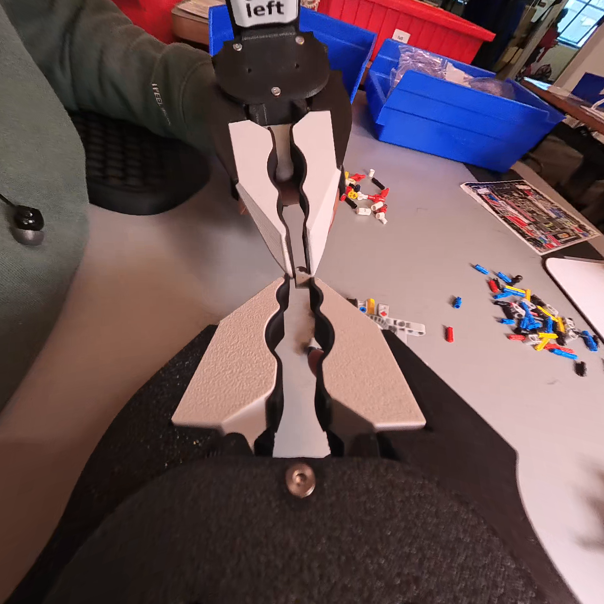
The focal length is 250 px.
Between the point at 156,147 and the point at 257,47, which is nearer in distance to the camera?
the point at 257,47

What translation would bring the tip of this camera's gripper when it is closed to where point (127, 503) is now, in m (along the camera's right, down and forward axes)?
(-0.032, 0.051, -0.106)

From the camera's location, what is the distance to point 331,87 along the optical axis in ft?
0.532

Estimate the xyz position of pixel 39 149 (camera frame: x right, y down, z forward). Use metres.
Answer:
(-0.172, -0.100, 0.166)

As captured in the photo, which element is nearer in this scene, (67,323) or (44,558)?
(44,558)

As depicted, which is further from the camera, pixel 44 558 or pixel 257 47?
pixel 257 47

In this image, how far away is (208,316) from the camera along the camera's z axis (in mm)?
194

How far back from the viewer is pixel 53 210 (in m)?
0.173

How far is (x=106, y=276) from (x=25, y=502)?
13.8 cm

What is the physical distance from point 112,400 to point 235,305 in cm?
9.7

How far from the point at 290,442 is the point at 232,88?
8.75 inches

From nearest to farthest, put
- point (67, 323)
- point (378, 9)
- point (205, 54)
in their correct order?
point (67, 323) < point (205, 54) < point (378, 9)

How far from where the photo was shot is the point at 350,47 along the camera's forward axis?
504mm

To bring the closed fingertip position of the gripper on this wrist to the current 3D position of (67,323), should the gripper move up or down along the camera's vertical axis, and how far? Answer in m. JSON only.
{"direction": "down", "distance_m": 0.029}

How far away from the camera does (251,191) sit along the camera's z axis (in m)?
0.149

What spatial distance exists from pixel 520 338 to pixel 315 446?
0.228m

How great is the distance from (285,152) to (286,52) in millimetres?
56

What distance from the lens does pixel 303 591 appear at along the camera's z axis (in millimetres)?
37

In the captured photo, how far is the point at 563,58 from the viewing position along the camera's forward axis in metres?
4.090

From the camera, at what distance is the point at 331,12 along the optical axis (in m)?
0.551

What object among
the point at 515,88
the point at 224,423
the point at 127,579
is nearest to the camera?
the point at 127,579

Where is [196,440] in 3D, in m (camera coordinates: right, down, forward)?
(-0.025, 0.033, 0.060)

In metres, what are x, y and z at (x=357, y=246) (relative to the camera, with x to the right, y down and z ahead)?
(0.061, -0.061, 0.278)

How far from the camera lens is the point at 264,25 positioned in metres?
0.160

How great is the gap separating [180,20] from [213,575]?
2.531ft

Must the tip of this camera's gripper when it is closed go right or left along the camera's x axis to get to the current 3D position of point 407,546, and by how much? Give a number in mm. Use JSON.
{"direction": "right", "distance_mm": 17}

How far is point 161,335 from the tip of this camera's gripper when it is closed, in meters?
0.109
